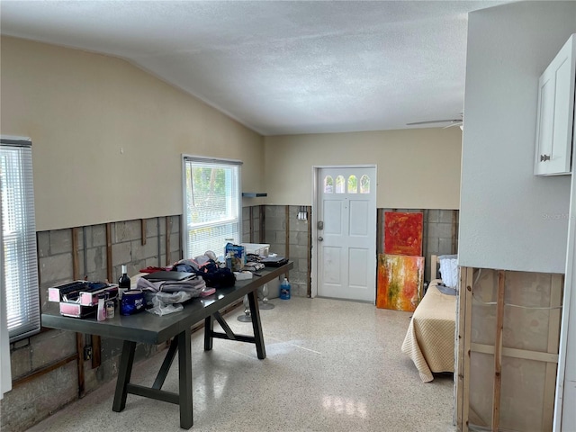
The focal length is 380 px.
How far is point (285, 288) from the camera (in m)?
5.629
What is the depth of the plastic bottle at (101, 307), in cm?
225.9
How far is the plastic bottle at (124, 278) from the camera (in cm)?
258.8
